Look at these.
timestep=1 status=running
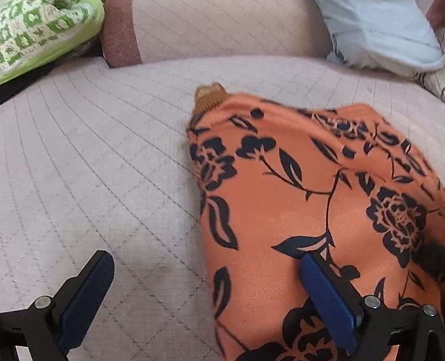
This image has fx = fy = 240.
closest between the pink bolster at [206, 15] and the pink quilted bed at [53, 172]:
The pink quilted bed.
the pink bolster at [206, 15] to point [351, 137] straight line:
38.2 cm.
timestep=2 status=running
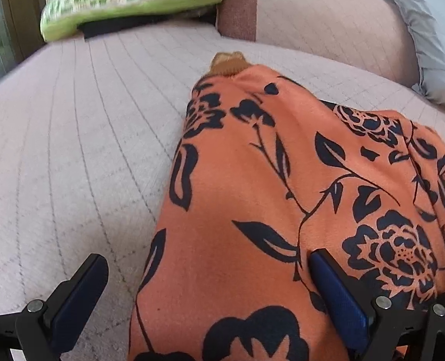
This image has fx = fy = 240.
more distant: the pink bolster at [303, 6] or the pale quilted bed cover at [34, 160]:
The pink bolster.
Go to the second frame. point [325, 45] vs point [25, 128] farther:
Point [325, 45].
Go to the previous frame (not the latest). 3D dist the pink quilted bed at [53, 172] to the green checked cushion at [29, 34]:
33.8 cm.
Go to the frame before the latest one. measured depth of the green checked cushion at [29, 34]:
26.9 cm.
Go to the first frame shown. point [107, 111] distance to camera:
26.6 cm.
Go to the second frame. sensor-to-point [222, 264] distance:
8.0 cm.
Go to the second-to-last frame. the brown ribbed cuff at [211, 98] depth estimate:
21.4 cm.
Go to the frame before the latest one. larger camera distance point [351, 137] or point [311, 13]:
Point [311, 13].
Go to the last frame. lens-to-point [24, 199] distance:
14.7 cm.
